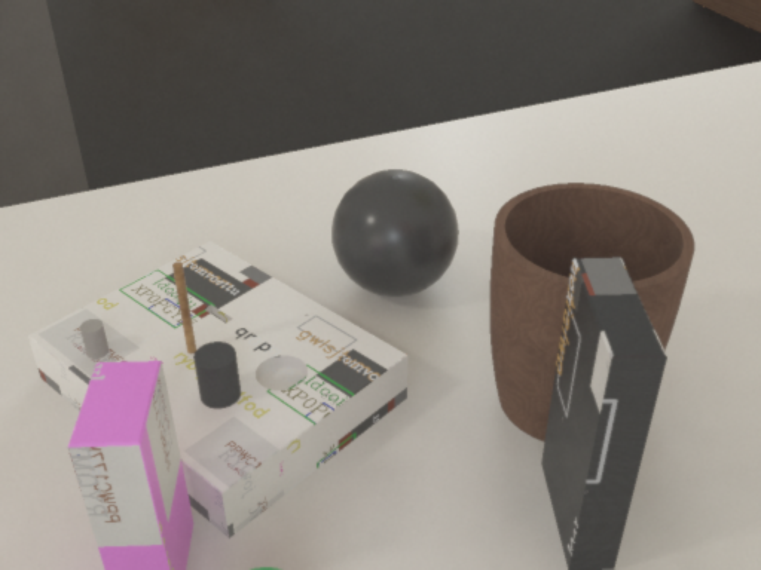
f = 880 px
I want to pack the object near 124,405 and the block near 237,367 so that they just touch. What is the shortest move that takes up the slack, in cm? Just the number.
0.5

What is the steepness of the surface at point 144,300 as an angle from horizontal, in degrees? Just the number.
0

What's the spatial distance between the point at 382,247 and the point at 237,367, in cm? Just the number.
10.4

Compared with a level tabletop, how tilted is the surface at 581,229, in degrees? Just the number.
89

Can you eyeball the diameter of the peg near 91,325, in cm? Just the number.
1.0

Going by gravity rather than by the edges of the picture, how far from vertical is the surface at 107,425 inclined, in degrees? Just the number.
90

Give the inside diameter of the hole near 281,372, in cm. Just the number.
2.3

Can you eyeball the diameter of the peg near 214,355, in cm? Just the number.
1.7

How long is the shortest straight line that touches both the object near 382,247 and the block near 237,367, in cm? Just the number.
3.0

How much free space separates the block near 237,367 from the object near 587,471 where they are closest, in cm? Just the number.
6.9

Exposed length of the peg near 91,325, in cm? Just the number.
1.5

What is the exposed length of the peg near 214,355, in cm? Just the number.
2.2

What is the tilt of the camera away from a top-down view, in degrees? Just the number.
54

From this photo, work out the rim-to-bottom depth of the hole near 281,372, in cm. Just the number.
0.7

